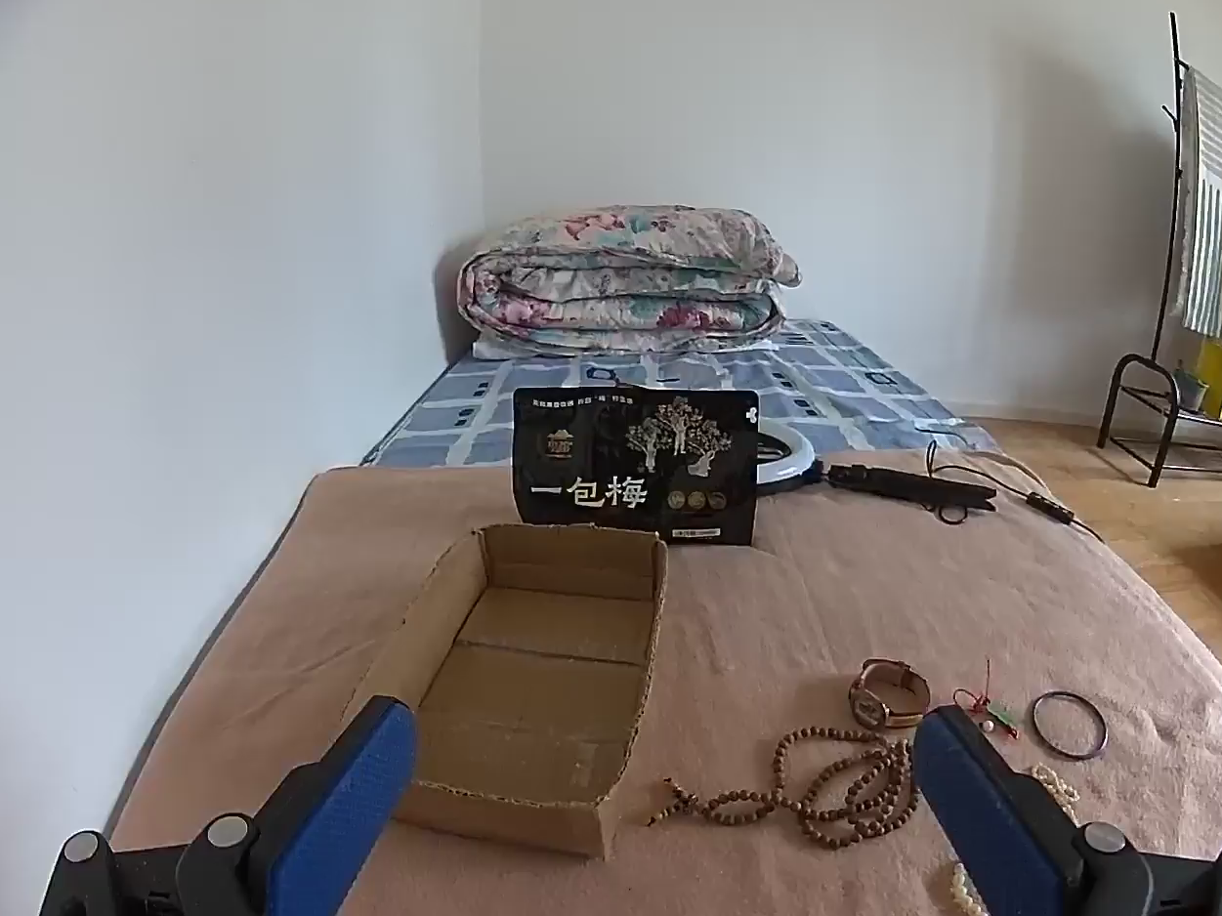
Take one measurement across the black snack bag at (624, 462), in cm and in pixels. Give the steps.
Actual size: about 23.3 cm
Endpoints: (513, 458), (755, 468)
Apparent size = sqrt((755 - 513)^2 + (468 - 458)^2) = 242 px
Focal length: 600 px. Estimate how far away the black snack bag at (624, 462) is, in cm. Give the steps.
Depth = focal length * actual size / apparent size = 600 * 23.3 / 242 = 57.8 cm
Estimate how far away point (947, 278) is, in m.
1.680
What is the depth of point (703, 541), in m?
0.592
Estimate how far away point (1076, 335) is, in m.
1.767
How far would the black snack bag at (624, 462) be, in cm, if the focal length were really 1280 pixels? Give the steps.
Depth = focal length * actual size / apparent size = 1280 * 23.3 / 242 = 123.2 cm
